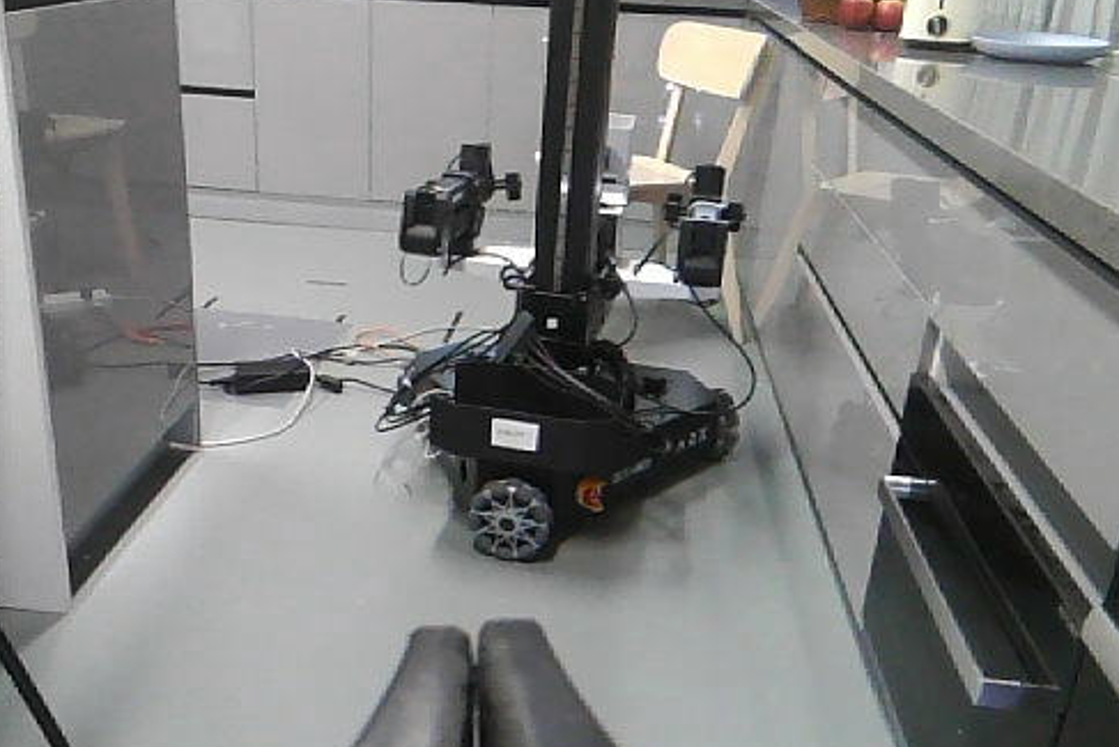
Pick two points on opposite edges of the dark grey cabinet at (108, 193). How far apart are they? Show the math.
True size ≈ 87.3 cm
Opposite edges: (88, 1), (142, 506)
Apparent size = √((142 - 88)² + (506 - 1)²) = 508 px
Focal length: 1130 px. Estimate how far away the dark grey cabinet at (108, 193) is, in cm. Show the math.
Distance = focal length · true size / apparent size = 1130 · 87.3 / 508 = 194.2 cm
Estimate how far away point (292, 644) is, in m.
1.725
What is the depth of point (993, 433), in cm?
113.0
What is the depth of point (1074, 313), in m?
0.946
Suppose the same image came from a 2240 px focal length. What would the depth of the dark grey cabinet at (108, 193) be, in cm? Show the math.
Distance = focal length · true size / apparent size = 2240 · 87.3 / 508 = 384.9 cm
